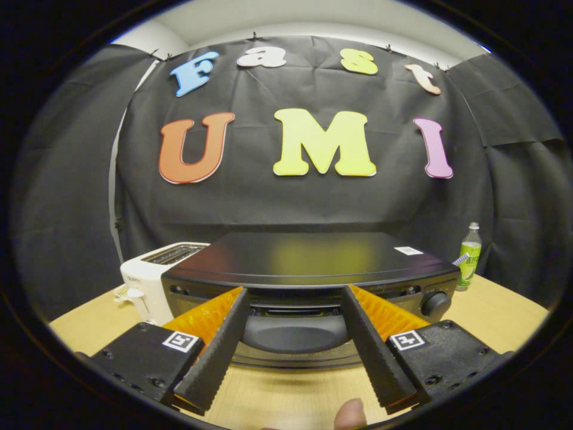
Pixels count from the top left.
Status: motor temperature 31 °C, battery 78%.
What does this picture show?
A two-jawed gripper faces a black appliance on a wooden table, with a white toaster and a bottle nearby and colorful letters on a black cloth behind.
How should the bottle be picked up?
Grip it gently around the middle and keep it upright.
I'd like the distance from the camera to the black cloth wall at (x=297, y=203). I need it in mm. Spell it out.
Six hundred thirty-six millimetres.
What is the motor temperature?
31 °C
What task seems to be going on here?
Using a gripper on the black appliance
